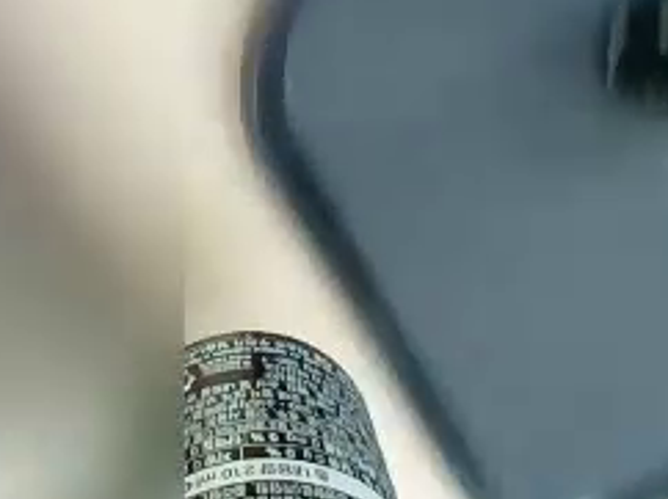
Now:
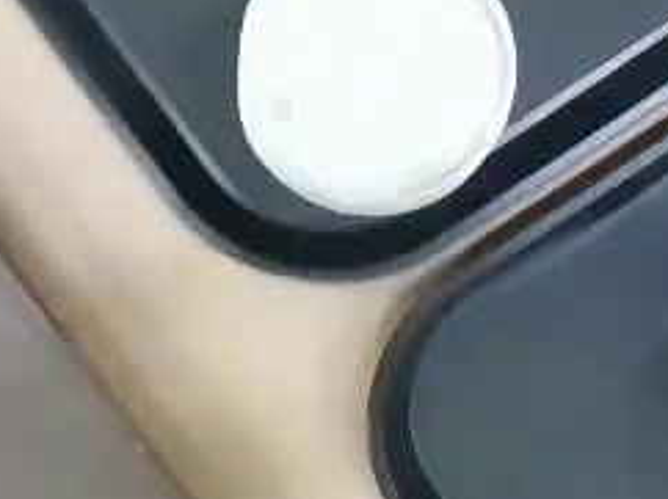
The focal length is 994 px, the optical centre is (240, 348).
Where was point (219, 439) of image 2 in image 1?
[68, 88]
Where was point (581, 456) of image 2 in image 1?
[468, 126]
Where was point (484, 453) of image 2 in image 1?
[364, 114]
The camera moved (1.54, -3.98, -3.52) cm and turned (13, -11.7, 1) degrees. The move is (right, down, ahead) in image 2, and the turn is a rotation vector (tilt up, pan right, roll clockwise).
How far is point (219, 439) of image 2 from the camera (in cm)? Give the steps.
In image 1: (68, 88)
Lens distortion: too large to triangulate
Depth ≈ 32.8 cm
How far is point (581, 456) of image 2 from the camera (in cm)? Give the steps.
In image 1: (468, 126)
Lens distortion: too large to triangulate
Depth ≈ 31.8 cm
